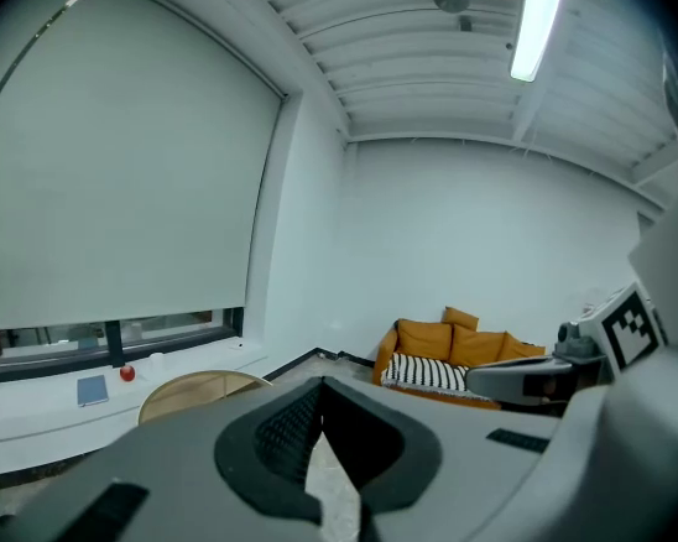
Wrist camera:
Q1. is the camera less than 3 ft away from the spot at (240, 277)
(Y/N)
A1. N

Q2. is the camera less than 13 ft away from the spot at (390, 324)
(Y/N)
A2. Y

Q3. is the camera less than 5 ft away from the spot at (400, 265)
(Y/N)
A3. N

Q4. is the camera less than 4 ft away from the spot at (405, 142)
(Y/N)
A4. N

Q5. is the camera less than 9.8 ft away from the spot at (361, 218)
(Y/N)
A5. Y

Q6. is the camera less than 20 ft away from the spot at (328, 281)
(Y/N)
A6. Y

Q7. What is the distance between the camera and the spot at (427, 240) in feet?
A7. about 6.3 ft

Q8. Any idea how far the spot at (405, 142) is from the spot at (328, 281) in feet?
A8. about 6.4 ft

